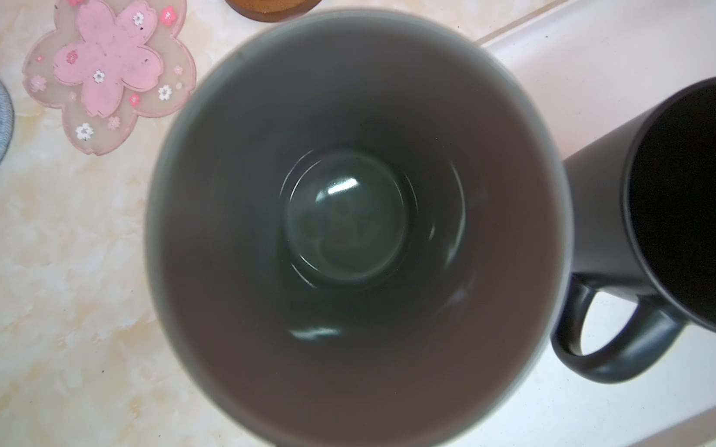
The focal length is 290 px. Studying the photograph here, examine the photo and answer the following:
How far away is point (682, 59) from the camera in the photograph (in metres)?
0.207

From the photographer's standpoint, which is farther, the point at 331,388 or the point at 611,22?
the point at 611,22

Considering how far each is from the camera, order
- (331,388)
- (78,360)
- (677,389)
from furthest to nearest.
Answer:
(78,360) > (677,389) > (331,388)

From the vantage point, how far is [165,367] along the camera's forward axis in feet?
0.712

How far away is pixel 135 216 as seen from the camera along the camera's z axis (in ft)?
0.735

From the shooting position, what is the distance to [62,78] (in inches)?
9.13

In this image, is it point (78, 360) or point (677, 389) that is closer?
point (677, 389)

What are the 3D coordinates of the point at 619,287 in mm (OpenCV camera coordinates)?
(109, 25, 128)

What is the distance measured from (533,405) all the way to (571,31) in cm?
24.8

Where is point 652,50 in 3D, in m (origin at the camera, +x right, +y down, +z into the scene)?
(0.209, -0.116, 0.208)

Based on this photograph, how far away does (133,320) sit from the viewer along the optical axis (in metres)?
0.220

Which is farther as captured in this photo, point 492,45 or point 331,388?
point 492,45

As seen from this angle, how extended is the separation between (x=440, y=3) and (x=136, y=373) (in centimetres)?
35.1

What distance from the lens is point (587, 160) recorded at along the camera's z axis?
13.6 cm

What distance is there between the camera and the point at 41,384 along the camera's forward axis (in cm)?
22.1

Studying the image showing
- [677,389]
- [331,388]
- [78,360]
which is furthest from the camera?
[78,360]

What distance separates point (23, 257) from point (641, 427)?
46.0 centimetres

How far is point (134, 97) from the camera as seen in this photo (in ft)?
0.746

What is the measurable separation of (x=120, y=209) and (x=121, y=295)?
2.48 inches

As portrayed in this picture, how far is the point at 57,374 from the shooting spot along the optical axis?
0.220m

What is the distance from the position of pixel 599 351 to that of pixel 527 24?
8.20 inches

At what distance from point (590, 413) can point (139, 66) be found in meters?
0.408

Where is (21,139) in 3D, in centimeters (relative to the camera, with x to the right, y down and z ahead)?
(-28.6, -6.7, 23.2)
